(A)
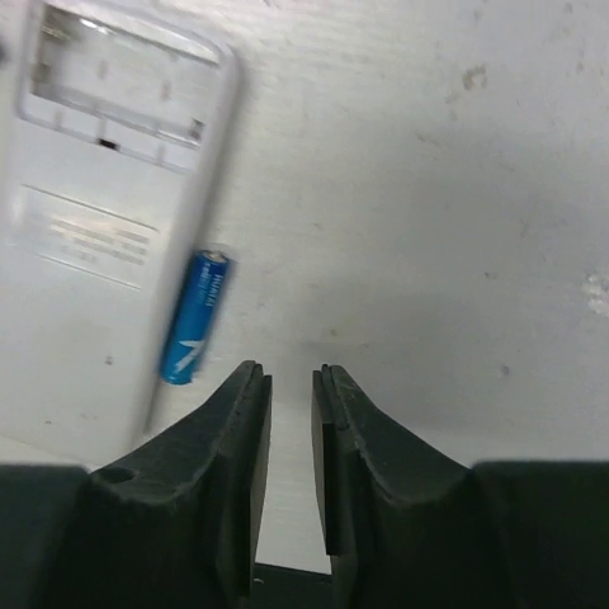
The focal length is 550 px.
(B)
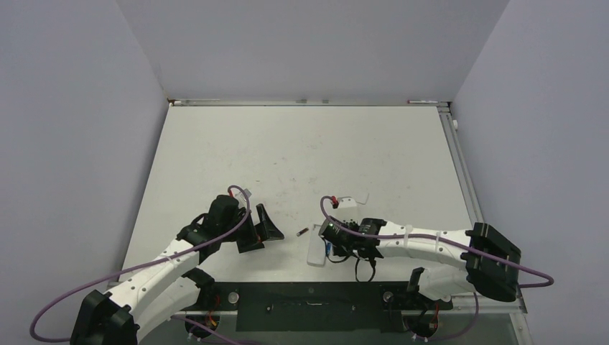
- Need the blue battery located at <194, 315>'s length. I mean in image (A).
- approx. 0.044 m
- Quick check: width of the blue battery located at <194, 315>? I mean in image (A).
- approx. 0.012 m
